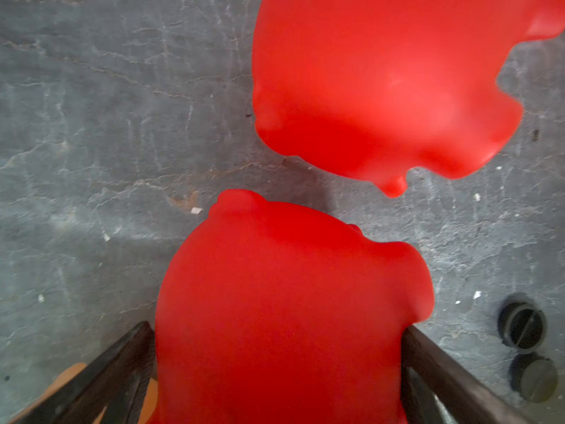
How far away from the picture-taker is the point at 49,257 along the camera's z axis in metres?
0.142

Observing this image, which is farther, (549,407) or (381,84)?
(549,407)

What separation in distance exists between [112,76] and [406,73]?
0.542ft

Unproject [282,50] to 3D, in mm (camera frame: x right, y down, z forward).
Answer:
(0, -49, 76)

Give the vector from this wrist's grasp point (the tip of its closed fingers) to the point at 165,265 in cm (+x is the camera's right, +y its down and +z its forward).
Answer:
(-7.2, -1.4, 5.6)

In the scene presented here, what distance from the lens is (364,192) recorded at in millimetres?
170

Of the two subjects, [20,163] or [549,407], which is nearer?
[20,163]

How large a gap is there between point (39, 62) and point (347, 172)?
0.192 meters

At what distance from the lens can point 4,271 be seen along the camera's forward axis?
0.139 metres

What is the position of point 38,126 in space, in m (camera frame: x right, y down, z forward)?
(-0.150, -0.049, 0.136)

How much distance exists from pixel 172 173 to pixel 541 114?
0.275 meters

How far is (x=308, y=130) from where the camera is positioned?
8.9 centimetres

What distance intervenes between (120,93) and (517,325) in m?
0.322

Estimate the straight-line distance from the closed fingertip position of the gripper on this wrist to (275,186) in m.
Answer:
0.090

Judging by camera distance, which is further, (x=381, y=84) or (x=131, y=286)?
(x=131, y=286)

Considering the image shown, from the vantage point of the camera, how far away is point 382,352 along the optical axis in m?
0.076

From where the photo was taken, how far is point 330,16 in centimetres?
6.7

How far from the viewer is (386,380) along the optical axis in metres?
0.077

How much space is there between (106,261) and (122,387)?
9.6cm

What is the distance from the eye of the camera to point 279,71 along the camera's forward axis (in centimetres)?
7.9

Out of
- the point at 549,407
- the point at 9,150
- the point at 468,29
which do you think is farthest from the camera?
the point at 549,407

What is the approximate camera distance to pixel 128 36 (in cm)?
14.0

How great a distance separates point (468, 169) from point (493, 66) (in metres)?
0.028

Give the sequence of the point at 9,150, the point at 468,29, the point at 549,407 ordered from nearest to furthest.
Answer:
the point at 468,29
the point at 9,150
the point at 549,407

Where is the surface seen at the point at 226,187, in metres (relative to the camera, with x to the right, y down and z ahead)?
(-0.038, -0.016, 0.156)

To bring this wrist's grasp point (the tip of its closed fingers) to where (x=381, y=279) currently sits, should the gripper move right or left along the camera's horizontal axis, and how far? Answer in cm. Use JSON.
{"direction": "right", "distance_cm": 3.7}

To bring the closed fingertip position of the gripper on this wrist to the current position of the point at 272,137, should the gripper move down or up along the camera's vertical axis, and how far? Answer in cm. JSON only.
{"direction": "up", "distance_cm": 7.7}
